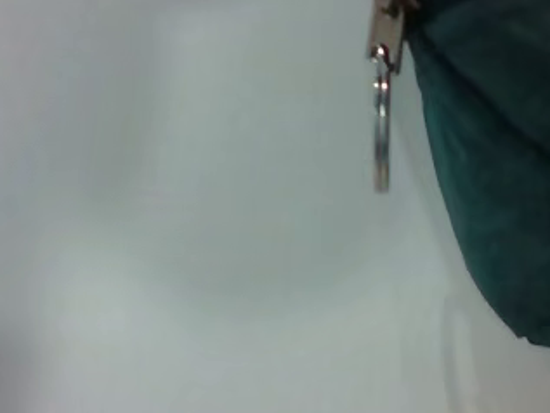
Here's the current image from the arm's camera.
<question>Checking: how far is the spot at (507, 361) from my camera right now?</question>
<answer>22.9cm</answer>
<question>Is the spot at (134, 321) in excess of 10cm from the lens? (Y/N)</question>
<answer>Y</answer>
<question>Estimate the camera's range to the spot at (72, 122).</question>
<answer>24.9cm</answer>
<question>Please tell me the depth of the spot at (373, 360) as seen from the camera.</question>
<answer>23.1cm</answer>
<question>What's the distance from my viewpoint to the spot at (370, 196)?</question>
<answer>24.0cm</answer>
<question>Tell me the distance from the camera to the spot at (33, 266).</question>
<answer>24.2cm</answer>
